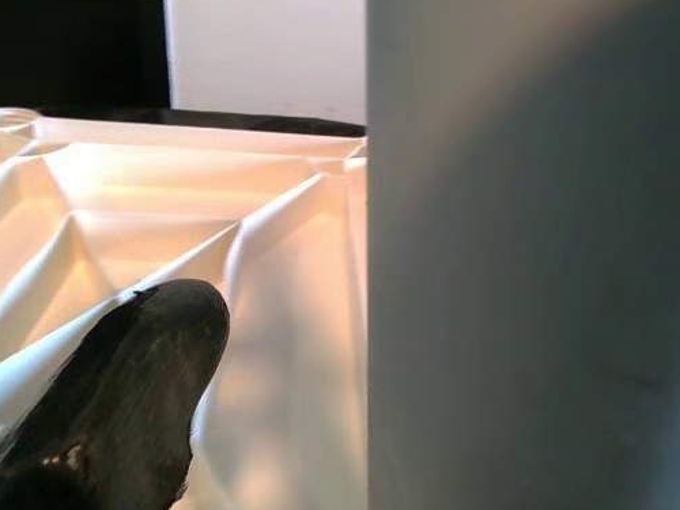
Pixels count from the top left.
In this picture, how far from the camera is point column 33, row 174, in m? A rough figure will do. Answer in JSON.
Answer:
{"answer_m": 0.34}
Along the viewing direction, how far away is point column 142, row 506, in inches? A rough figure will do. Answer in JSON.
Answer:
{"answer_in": 3}
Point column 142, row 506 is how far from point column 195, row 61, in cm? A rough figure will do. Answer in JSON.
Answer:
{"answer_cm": 63}
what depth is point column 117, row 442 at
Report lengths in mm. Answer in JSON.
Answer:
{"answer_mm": 64}
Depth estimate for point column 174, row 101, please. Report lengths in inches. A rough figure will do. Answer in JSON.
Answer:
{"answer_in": 26}
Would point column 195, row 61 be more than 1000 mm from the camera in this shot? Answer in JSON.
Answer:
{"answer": false}
